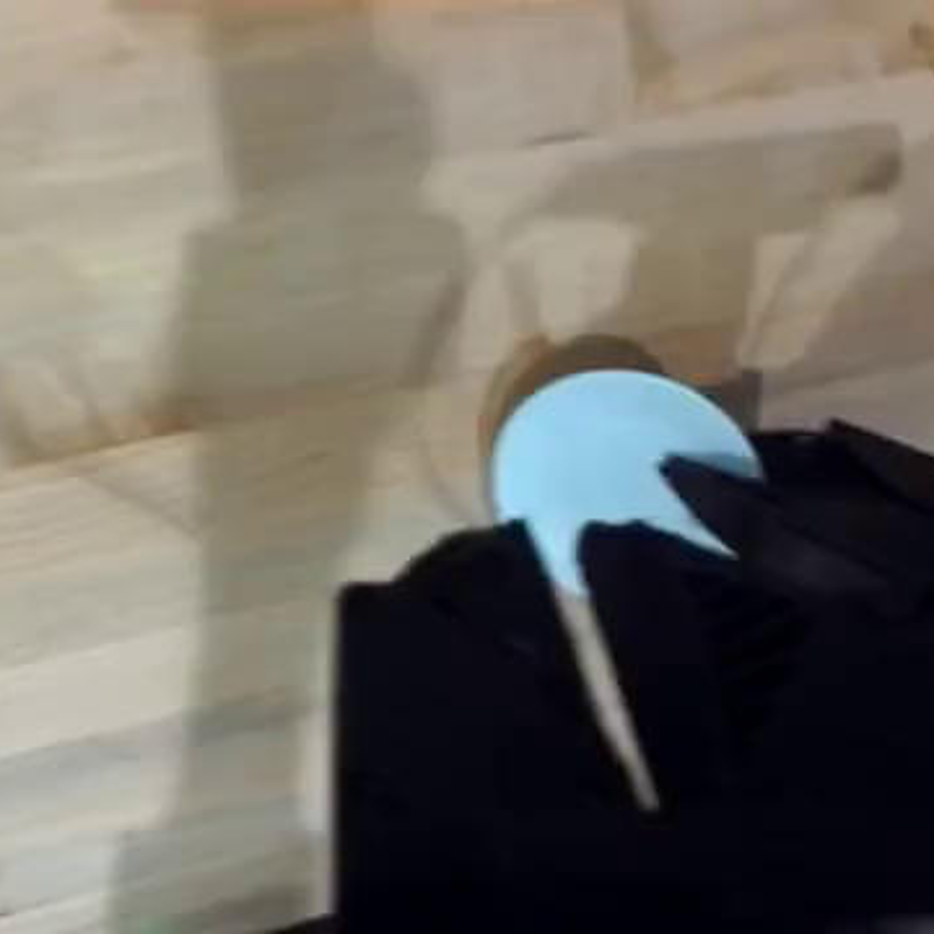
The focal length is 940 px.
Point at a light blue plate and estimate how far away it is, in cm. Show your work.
Location: (587, 439)
Edges: (497, 508), (743, 435)
Size in pixels = sqrt((743 - 497)**2 + (508 - 435)**2) = 257 px
True size ~ 10.9 cm
Distance from the camera = focal length * true size / size in pixels = 940 * 10.9 / 257 = 39.9 cm
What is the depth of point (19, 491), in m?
0.40
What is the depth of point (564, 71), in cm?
38.2
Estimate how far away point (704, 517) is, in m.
0.39
